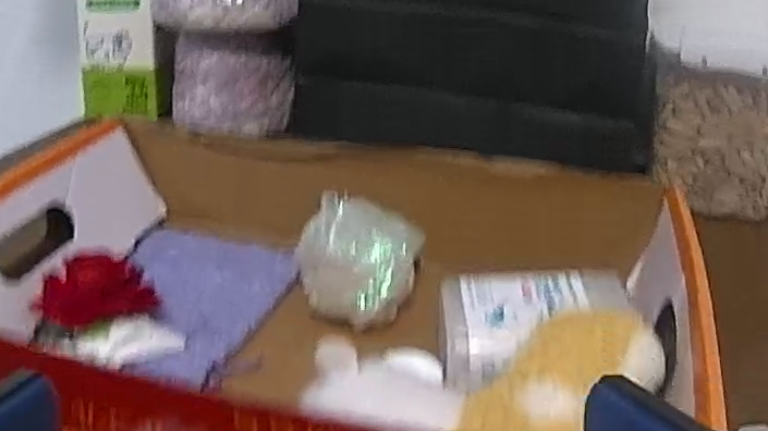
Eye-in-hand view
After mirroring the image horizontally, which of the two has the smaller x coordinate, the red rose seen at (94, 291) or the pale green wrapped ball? The pale green wrapped ball
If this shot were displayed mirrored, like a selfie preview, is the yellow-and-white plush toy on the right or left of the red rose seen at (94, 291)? Left
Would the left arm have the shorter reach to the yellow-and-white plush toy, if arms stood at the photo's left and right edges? No
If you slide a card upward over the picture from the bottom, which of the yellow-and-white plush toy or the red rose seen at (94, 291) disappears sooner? The yellow-and-white plush toy
